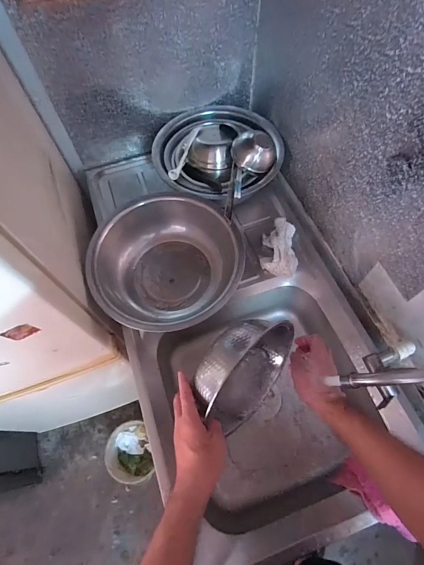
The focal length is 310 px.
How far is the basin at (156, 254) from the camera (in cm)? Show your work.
Opposite edges: (85, 261), (245, 261)
True size ≈ 35.7 cm
Size in the image = 245 - 85 = 160 px
Distance = focal length · true size / size in the image = 310 · 35.7 / 160 = 69.2 cm
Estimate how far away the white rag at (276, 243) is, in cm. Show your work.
Opposite edges: (278, 217), (280, 277)
True size ≈ 14.7 cm
Size in the image = √((280 - 278)² + (277 - 217)²) = 60 px
Distance = focal length · true size / size in the image = 310 · 14.7 / 60 = 76.0 cm
